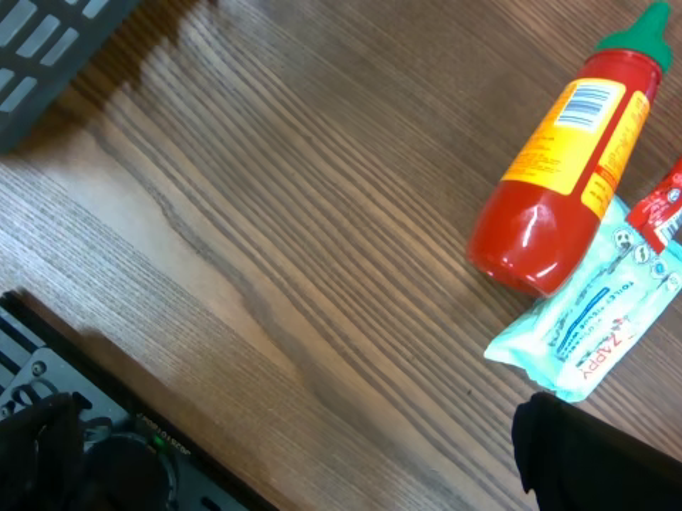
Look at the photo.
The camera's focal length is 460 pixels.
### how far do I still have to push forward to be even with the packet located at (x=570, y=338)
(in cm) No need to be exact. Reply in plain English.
In the gripper's forward direction, the gap from the tips to the packet located at (x=570, y=338) measures 16 cm.

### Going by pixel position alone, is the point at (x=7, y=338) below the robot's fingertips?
No.

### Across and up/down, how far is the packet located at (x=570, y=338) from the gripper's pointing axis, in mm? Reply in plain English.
In gripper coordinates, pointing the fingers straight at the packet located at (x=570, y=338) calls for a shift of 164 mm to the right and 97 mm down.

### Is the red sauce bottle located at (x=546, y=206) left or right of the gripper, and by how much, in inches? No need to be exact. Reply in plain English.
The arm's lateral step to align the jaws with the red sauce bottle located at (x=546, y=206) is 5 in to the right.

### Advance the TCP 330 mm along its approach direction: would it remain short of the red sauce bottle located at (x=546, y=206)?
no

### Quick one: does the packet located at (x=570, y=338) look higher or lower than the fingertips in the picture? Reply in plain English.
The packet located at (x=570, y=338) is higher in the picture.

